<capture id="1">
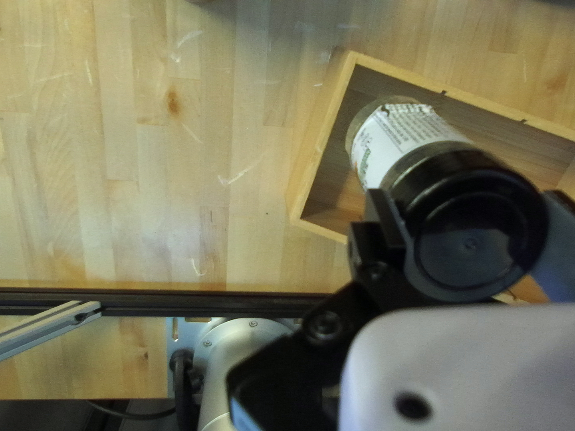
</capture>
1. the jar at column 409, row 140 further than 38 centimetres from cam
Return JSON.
{"estimate": false}
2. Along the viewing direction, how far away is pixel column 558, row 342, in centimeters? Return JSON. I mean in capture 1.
{"estimate_cm": 8}
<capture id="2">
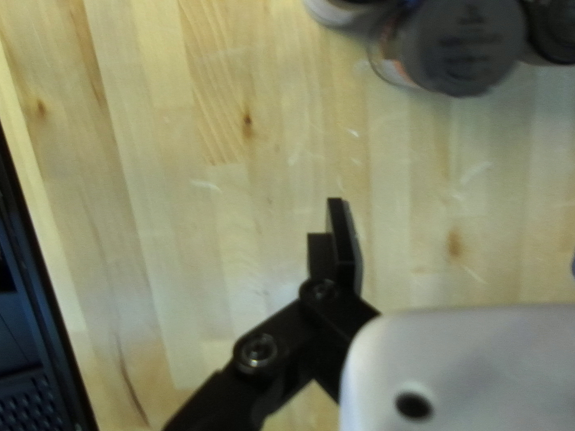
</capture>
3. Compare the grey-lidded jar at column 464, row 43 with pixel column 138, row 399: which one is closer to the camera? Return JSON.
{"estimate": "grey-lidded jar at column 464, row 43"}
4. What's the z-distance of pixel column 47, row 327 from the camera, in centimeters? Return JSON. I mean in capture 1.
{"estimate_cm": 39}
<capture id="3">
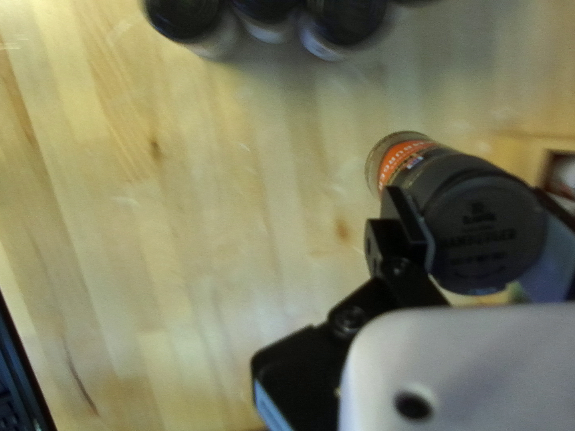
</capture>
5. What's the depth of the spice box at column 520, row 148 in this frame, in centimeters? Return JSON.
{"estimate_cm": 31}
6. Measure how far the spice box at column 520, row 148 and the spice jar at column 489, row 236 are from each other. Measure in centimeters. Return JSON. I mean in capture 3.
{"estimate_cm": 21}
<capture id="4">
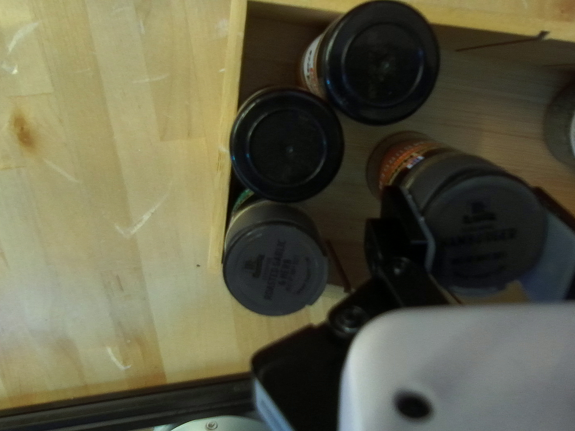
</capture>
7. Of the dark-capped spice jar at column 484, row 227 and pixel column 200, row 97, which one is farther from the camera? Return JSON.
{"estimate": "pixel column 200, row 97"}
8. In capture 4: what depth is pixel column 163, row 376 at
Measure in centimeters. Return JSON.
{"estimate_cm": 32}
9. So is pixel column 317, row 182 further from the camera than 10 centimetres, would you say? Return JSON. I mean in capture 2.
{"estimate": true}
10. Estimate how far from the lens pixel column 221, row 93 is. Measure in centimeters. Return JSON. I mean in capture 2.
{"estimate_cm": 28}
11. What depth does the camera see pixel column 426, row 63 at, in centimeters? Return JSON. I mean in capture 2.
{"estimate_cm": 16}
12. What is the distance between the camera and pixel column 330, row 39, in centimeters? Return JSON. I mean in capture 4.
{"estimate_cm": 15}
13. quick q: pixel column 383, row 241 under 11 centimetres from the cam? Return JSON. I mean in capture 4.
{"estimate": false}
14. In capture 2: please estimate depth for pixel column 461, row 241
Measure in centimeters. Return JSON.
{"estimate_cm": 31}
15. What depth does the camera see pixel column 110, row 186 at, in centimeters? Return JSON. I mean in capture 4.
{"estimate_cm": 28}
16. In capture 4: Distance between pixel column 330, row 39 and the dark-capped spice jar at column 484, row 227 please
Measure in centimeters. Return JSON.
{"estimate_cm": 8}
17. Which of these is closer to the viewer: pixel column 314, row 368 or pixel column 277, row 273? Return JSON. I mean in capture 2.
{"estimate": "pixel column 314, row 368"}
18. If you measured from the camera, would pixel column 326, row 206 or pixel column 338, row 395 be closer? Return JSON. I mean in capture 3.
{"estimate": "pixel column 338, row 395"}
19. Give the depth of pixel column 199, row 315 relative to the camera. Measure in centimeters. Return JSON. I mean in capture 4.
{"estimate_cm": 31}
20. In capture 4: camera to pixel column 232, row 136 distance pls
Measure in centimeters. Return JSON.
{"estimate_cm": 16}
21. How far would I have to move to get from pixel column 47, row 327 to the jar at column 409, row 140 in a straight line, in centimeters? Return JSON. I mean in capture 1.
{"estimate_cm": 37}
